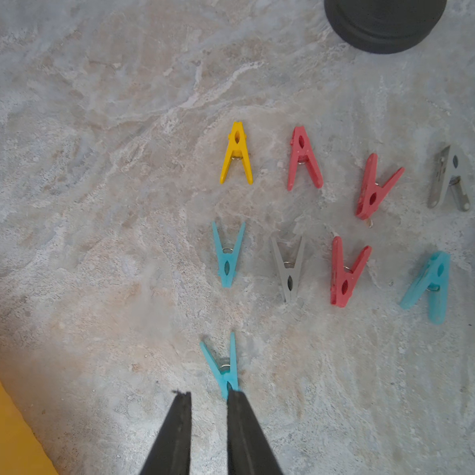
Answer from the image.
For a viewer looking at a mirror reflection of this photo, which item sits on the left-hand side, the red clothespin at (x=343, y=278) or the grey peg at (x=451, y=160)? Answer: the grey peg
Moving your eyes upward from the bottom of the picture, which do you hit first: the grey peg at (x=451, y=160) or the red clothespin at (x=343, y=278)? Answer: the red clothespin
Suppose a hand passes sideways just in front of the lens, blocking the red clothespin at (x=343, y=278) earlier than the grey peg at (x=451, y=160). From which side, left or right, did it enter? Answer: left
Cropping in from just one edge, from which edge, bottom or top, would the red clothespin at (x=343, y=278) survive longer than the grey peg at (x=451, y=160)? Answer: top
